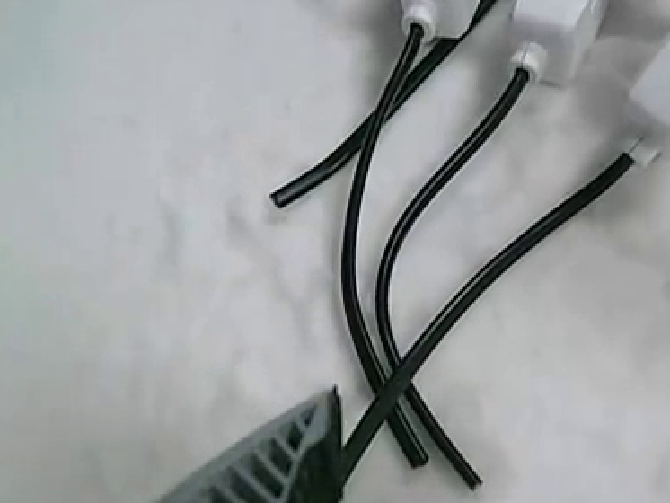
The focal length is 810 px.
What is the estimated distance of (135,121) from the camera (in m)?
0.272

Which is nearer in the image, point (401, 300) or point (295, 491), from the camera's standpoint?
point (295, 491)

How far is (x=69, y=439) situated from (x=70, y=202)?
0.077m

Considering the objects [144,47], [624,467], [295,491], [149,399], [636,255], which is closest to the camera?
[295,491]

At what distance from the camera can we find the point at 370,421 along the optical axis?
7.78 inches

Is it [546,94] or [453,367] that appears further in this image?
[546,94]

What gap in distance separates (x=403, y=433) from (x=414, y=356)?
0.019 meters

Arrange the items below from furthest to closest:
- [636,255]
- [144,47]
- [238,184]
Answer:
1. [144,47]
2. [238,184]
3. [636,255]

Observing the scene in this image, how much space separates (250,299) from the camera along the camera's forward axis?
231 mm

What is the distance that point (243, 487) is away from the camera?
0.101m

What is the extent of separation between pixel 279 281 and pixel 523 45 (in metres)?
0.094

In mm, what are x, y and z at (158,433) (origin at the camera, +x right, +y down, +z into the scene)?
(-47, 49, 221)

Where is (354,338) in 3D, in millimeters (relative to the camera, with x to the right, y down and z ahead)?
(5, 23, 211)

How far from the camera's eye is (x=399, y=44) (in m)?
0.256

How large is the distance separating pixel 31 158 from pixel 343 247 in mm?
122

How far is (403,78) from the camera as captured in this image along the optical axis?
0.228 m

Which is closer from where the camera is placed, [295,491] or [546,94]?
[295,491]

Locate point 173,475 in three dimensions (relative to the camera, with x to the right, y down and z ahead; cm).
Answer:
(-4.2, 5.8, 21.5)

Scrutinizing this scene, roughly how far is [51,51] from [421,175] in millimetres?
148

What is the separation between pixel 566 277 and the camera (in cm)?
20.8

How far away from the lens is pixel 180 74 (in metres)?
0.275

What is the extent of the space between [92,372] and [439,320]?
0.333ft

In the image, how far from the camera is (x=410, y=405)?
0.204 m
